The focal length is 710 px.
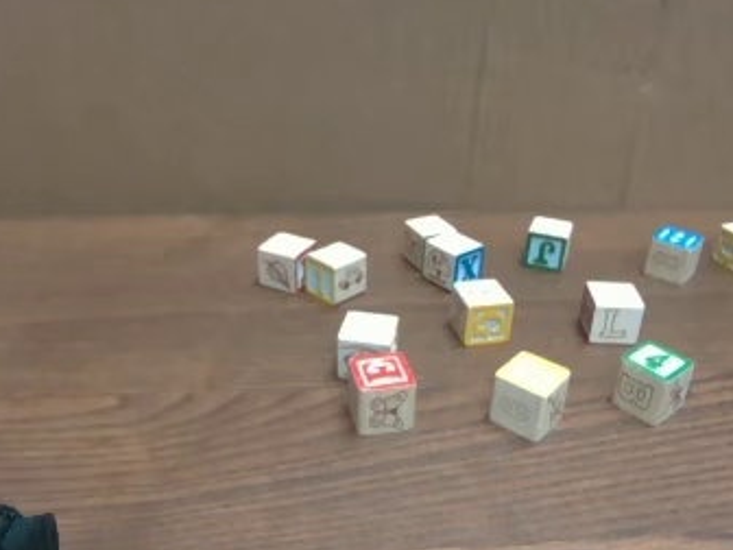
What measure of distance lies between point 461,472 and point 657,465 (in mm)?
101

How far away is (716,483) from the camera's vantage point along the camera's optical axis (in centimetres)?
34.3

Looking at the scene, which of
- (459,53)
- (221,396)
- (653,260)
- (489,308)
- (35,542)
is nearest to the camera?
(35,542)

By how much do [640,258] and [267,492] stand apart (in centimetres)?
37.0

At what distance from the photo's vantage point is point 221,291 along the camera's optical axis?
498 mm

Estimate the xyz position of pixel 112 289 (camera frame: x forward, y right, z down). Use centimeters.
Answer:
(49.7, -17.7, 1.0)

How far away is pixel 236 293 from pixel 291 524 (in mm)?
214

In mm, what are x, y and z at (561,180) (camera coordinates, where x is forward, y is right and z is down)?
(641, 177, -85)

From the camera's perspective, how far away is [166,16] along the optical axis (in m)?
0.558

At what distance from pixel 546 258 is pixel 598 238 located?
8.7 centimetres

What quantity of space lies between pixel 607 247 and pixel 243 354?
1.041ft

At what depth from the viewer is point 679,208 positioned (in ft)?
2.177

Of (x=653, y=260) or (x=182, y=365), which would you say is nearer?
(x=182, y=365)

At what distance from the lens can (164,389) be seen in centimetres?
39.7

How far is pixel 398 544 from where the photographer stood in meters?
0.306

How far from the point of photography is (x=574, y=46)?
1.927 ft

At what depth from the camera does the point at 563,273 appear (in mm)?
535

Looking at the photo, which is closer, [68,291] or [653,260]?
[68,291]

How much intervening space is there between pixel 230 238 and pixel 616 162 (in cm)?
34.8

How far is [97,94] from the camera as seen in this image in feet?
1.909

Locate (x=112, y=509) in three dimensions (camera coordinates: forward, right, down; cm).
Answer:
(31.9, -11.5, 10.7)

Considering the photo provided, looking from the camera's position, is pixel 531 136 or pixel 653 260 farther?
pixel 531 136

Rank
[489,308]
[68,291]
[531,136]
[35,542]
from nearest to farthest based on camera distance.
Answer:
[35,542], [489,308], [68,291], [531,136]
